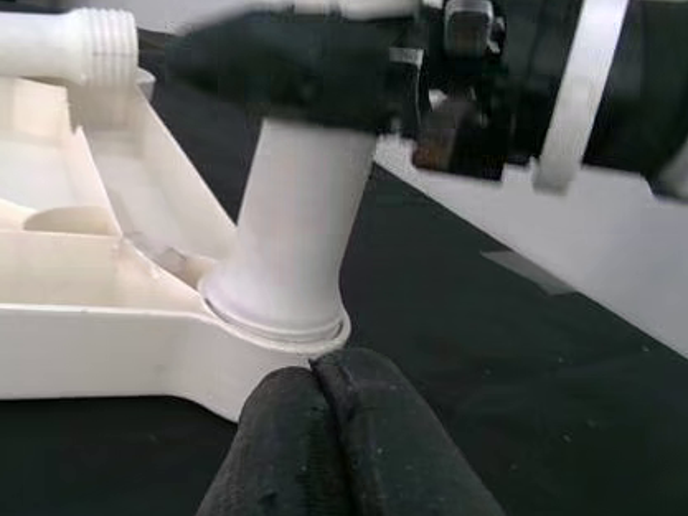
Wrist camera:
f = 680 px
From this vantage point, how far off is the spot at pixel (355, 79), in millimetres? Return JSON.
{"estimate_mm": 180}
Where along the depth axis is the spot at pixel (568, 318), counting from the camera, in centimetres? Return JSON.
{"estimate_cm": 42.3}
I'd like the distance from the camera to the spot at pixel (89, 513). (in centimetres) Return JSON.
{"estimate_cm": 18.4}
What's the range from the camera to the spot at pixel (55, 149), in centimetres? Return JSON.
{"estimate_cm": 38.6}
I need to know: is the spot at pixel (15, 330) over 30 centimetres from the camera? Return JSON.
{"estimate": false}
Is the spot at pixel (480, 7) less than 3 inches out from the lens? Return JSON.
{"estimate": false}
